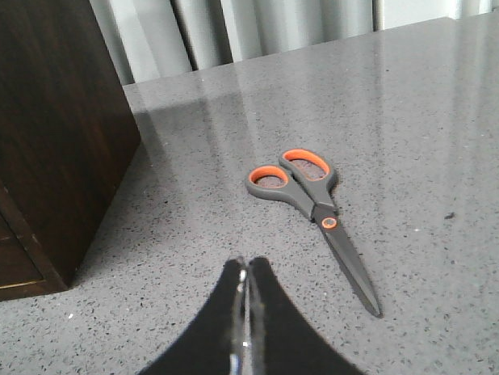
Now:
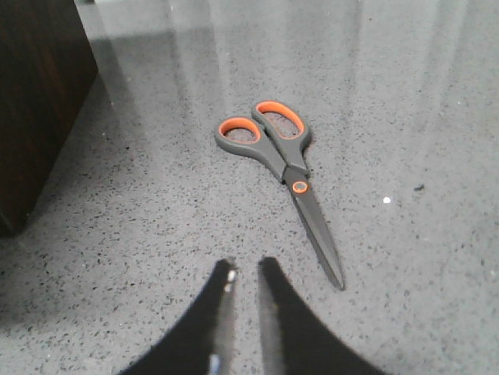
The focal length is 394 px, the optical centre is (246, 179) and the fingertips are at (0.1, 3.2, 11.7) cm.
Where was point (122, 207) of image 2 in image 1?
[162, 254]
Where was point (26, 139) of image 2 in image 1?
[76, 199]
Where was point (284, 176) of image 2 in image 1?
[313, 214]
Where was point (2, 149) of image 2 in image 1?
[56, 208]
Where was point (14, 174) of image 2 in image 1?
[66, 231]
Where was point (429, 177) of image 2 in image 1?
[459, 205]
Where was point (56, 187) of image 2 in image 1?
[103, 242]
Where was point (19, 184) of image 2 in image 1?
[70, 239]
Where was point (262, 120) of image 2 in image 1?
[289, 166]
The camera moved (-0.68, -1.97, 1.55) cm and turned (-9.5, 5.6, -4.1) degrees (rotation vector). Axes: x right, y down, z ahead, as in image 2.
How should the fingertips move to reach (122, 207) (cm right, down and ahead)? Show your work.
In image 1: (162, 254)
Lens distortion: small
Corrected for the turn = (162, 254) rotated by (9.5, -5.6, 4.1) degrees = (120, 181)
Shift in y = 181 - 207 = -26 px
Pixels from centre = 181 - 179 = 2 px
Depth = (focal length * move down - pixels from centre * move ahead) / shift = (394 * (-1.97) - 2 * 1.55) / (-26) = (-776.18 - 3.1) / (-26) = -779.28 / (-26) = 30.0 cm
Right of the camera = (x - centre x) * depth / focal length = (122 - 246) * 30.0 / 394 = -9.4 cm
Down from the camera = (y - centre y) * depth / focal length = (207 - 179) * 30.0 / 394 = 2.1 cm
From the fingertips = (right, down, depth) - fingertips = (-9.4, 2.1, 30.0) - (0.1, 3.2, 11.7) = (-9.5, -1.1, 18.3) cm
Would closing now pinch that exact spot? no
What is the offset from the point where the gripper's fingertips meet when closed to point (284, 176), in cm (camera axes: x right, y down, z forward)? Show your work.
In image 1: (313, 214)
Lens distortion: small
Corrected for the turn = (313, 214) rotated by (9.5, -5.6, 4.1) degrees = (273, 152)
Shift in y = 152 - 176 = -24 px
Pixels from centre = 152 - 179 = -27 px
Depth = (focal length * move down - pixels from centre * move ahead) / shift = (394 * (-1.97) - (-27) * 1.55) / (-24) = (-776.18 - (-41.85)) / (-24) = -734.33 / (-24) = 30.6 cm
Right of the camera = (x - centre x) * depth / focal length = (284 - 246) * 30.6 / 394 = 3.0 cm
Down from the camera = (y - centre y) * depth / focal length = (176 - 179) * 30.6 / 394 = -0.2 cm
From the fingertips = (right, down, depth) - fingertips = (3.0, -0.2, 30.6) - (0.1, 3.2, 11.7) = (2.9, -3.4, 18.9) cm
Would closing now pinch that exact spot? no
